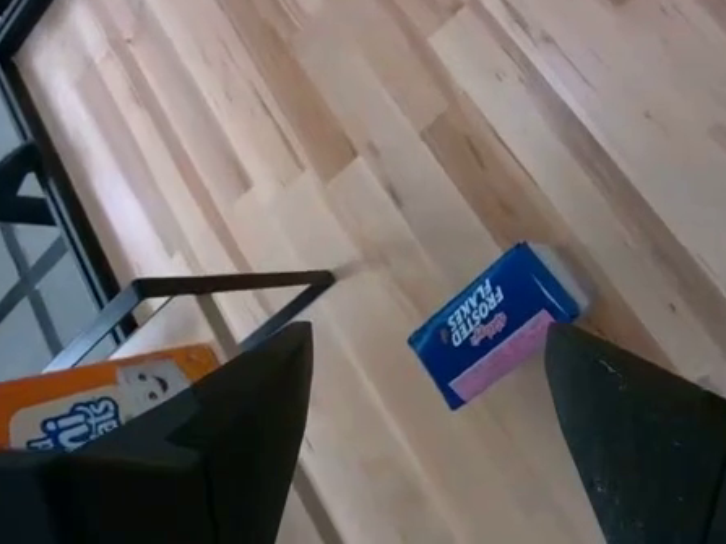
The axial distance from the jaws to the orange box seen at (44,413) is 5.6 cm.
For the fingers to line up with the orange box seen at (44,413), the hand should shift 13.1 cm to the left.
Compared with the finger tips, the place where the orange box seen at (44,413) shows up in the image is lower.
